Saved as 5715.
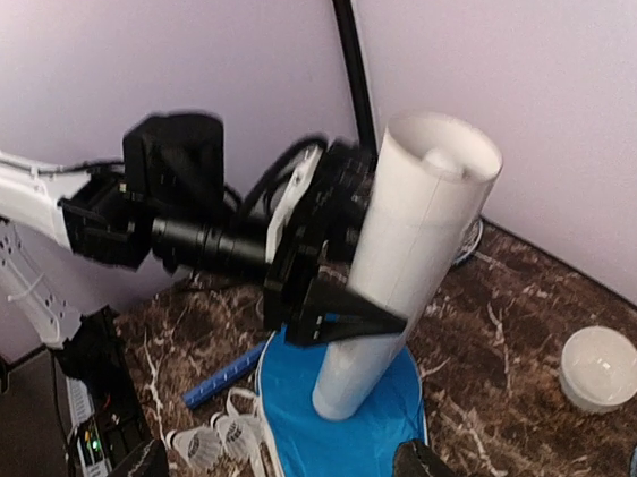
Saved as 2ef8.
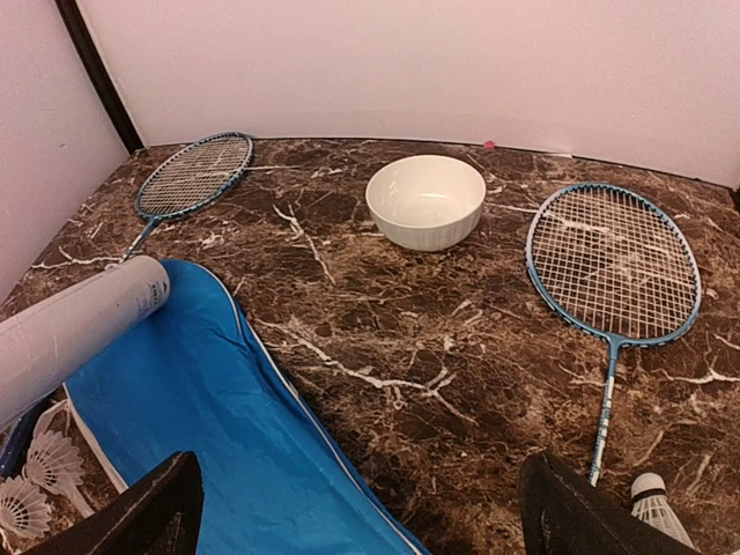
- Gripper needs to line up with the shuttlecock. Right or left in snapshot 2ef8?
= right
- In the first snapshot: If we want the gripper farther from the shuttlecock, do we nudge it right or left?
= right
